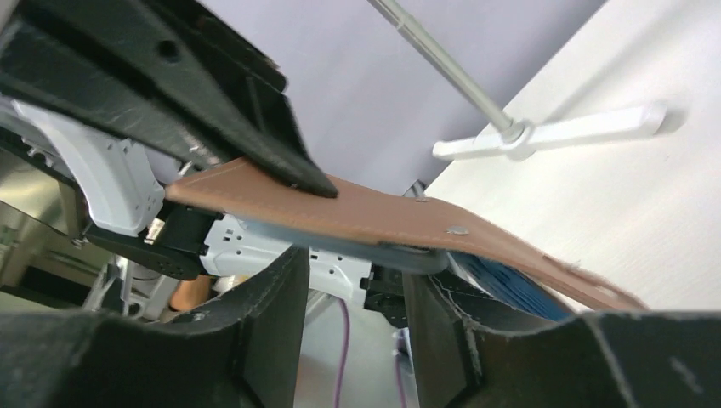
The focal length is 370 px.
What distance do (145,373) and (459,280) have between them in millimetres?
80

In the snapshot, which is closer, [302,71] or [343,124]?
[302,71]

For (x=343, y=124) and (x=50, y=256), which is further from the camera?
(x=50, y=256)

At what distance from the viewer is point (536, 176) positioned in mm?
497

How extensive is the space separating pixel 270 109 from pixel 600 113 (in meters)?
0.45

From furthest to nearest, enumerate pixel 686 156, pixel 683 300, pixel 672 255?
pixel 686 156 > pixel 672 255 > pixel 683 300

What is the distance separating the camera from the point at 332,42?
0.59m

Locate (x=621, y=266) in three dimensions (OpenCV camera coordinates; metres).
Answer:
(0.255, 0.059, 0.354)

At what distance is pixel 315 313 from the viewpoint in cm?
81.2

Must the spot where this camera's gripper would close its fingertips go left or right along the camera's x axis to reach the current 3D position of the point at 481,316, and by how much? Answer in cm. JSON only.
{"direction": "right", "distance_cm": 2.7}

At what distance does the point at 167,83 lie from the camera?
0.14 meters

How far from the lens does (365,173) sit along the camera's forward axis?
28.65 inches

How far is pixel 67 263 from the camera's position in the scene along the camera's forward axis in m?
4.26

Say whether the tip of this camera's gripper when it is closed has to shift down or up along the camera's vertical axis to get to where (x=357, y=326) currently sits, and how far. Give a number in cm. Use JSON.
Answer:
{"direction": "down", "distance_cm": 20.0}

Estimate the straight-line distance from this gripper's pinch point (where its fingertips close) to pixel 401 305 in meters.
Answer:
0.28

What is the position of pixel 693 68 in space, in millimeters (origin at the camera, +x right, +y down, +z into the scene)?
(362, -148, 395)

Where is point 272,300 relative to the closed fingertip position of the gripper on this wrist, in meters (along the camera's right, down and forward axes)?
(-0.019, 0.006, -0.063)

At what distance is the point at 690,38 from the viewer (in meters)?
0.41

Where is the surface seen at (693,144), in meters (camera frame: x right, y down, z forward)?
(0.327, -0.060, 0.357)

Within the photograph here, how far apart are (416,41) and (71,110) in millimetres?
398

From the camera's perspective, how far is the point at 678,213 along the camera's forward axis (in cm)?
33.7

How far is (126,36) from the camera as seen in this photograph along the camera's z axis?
0.13m

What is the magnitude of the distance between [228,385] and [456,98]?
67.0 centimetres

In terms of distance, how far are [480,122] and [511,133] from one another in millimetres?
172

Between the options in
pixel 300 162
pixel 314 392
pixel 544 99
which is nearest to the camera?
pixel 300 162

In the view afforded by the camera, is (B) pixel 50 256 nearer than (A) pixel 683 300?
No

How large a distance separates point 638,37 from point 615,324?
1.968 ft
